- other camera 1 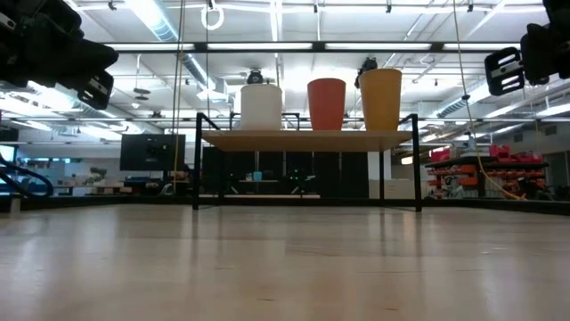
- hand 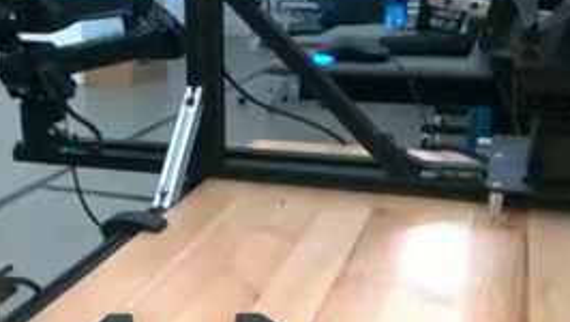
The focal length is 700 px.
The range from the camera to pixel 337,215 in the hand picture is twenty-nine inches.
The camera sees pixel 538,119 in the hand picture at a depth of twenty-nine inches.
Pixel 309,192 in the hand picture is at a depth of thirty-two inches.
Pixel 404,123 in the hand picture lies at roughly forty-seven inches from the camera.
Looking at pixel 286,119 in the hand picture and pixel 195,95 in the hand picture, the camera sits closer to pixel 195,95 in the hand picture.
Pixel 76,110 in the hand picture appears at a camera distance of thirty-nine inches.
